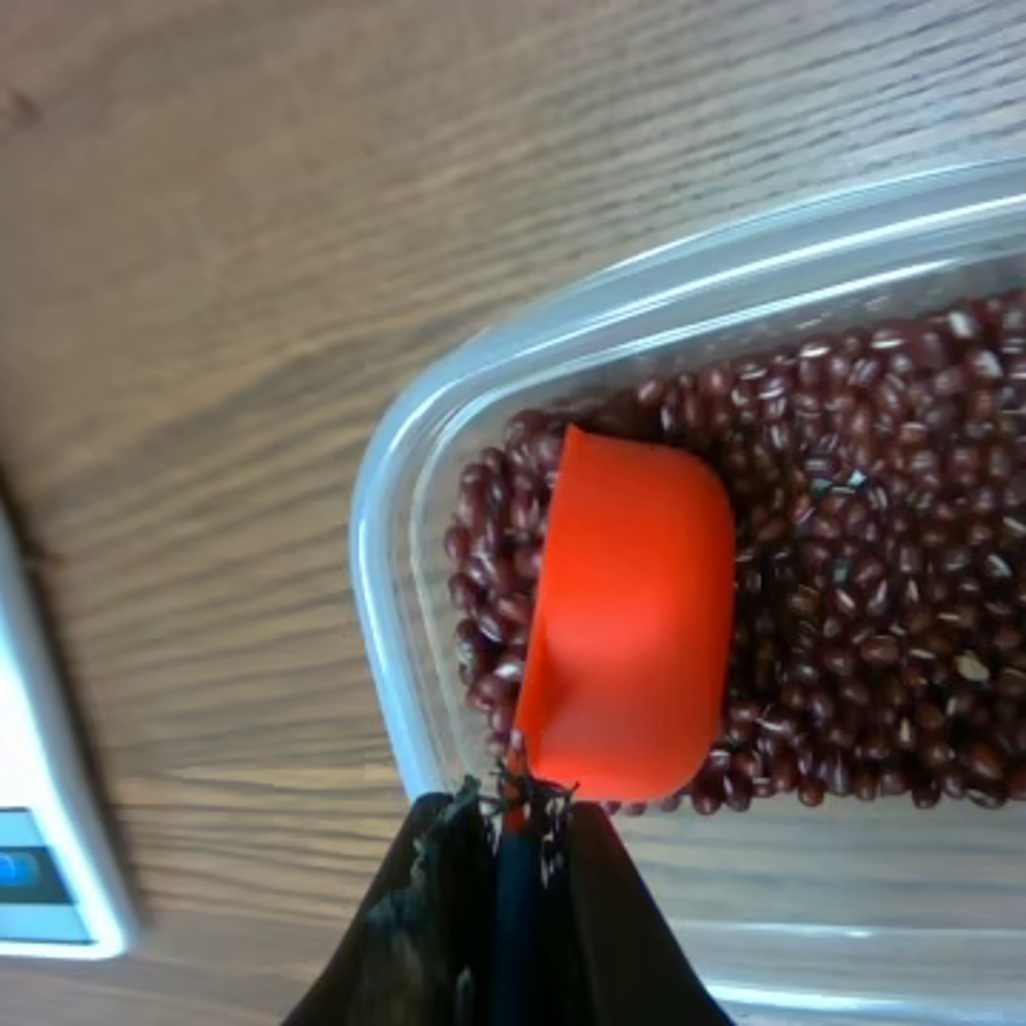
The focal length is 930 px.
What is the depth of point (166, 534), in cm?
28.6
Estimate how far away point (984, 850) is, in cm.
19.9
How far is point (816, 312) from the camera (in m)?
0.154
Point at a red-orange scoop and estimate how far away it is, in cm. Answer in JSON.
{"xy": [634, 599], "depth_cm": 14.2}
